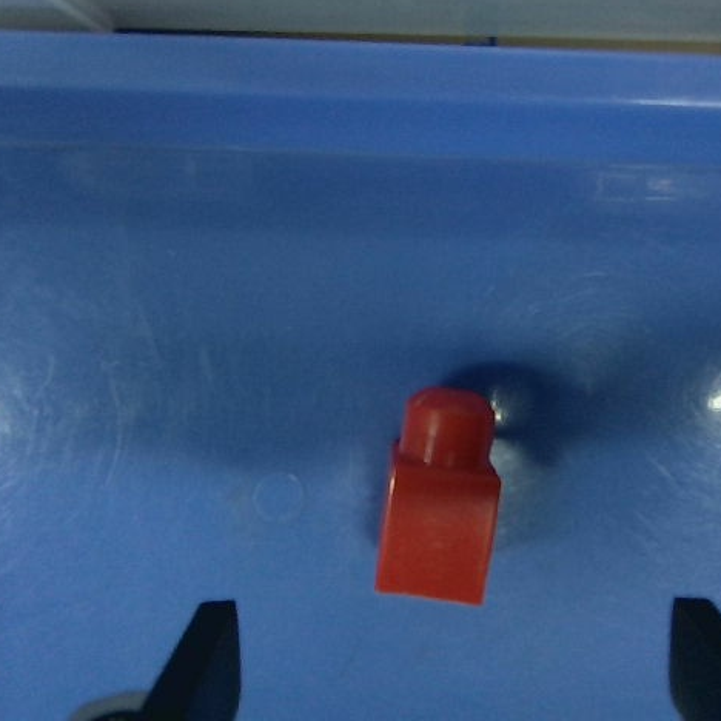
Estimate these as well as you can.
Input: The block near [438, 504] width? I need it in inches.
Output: 1.1 inches.
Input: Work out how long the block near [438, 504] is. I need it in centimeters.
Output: 5.8 centimeters.
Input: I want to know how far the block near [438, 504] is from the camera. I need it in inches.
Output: 7.5 inches.
